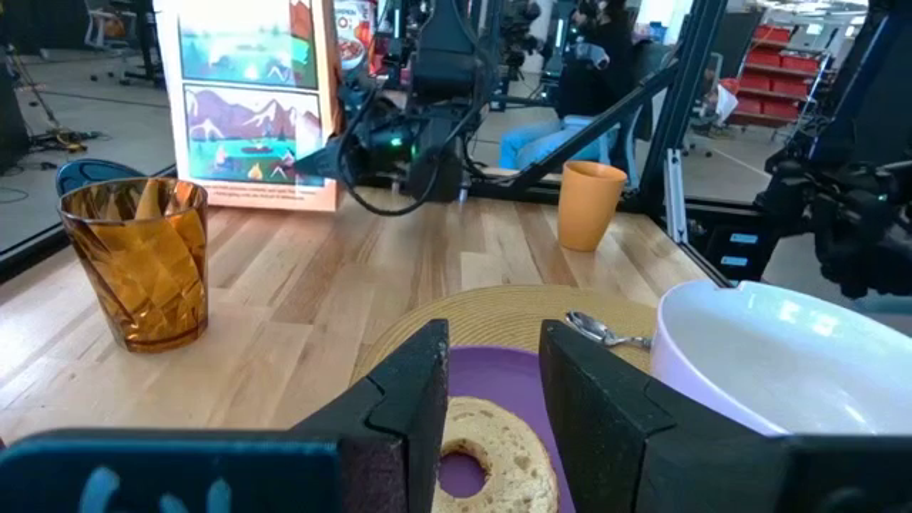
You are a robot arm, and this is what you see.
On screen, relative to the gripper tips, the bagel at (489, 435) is lower.
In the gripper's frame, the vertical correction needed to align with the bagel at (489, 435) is 13.8 centimetres down.
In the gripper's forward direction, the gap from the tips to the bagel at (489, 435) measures 12.8 centimetres.
